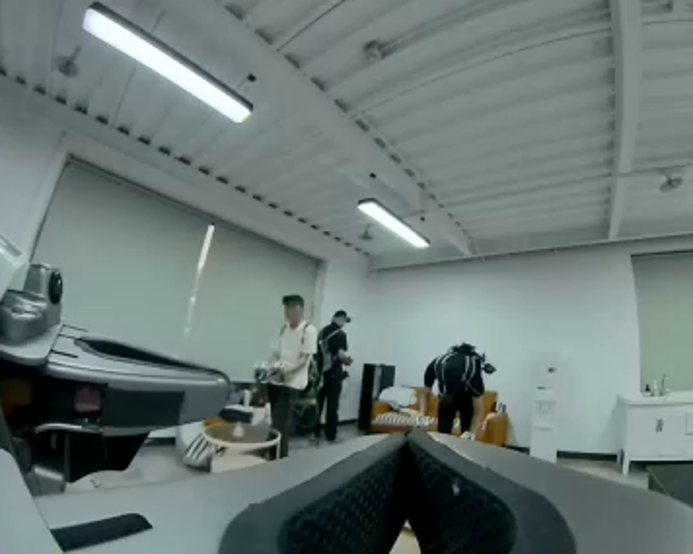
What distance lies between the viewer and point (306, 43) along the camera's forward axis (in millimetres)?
1596

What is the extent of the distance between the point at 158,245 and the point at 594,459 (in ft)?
17.91

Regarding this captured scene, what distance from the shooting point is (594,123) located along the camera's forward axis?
1.53m

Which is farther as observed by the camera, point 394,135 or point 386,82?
point 394,135

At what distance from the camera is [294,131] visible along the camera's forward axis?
2412mm

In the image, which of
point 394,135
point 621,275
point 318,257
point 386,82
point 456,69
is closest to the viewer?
point 456,69

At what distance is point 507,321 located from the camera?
340.4cm

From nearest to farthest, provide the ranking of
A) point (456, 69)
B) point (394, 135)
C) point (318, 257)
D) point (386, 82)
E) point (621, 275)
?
1. point (456, 69)
2. point (386, 82)
3. point (394, 135)
4. point (621, 275)
5. point (318, 257)

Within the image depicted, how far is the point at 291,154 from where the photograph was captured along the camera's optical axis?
2.74 m

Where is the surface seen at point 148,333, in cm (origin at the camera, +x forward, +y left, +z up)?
(299.3, 216.3, -57.8)

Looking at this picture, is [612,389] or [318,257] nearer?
[612,389]

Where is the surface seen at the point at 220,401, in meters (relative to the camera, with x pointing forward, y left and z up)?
(0.174, 0.080, -0.076)

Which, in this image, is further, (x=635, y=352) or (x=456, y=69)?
(x=635, y=352)

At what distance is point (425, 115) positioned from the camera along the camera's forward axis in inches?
77.48

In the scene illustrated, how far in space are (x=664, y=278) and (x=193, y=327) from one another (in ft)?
18.36

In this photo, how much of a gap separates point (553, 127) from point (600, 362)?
8.661 feet

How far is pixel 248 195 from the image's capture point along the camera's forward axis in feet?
11.99

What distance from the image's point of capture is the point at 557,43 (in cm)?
113.9

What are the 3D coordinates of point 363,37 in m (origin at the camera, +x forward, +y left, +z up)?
(1.496, -0.038, 1.416)

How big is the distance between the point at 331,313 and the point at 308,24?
11.973 feet

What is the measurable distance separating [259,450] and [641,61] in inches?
150.20

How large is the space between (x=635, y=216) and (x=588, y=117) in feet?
6.07

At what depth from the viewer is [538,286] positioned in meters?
3.23
